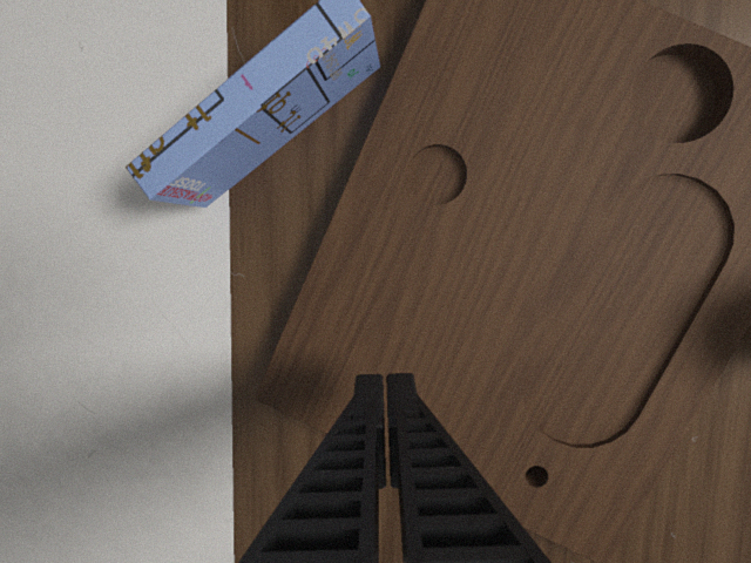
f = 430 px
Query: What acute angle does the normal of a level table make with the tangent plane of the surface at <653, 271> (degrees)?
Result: 90
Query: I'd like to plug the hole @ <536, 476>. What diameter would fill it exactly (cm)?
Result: 1
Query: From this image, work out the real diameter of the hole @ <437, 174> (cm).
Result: 2
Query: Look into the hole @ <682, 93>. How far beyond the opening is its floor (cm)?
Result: 1
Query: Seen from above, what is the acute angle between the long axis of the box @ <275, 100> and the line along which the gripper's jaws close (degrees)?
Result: 34
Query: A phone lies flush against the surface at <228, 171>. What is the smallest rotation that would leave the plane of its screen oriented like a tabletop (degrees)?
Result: 90
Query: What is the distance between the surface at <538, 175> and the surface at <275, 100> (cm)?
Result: 10
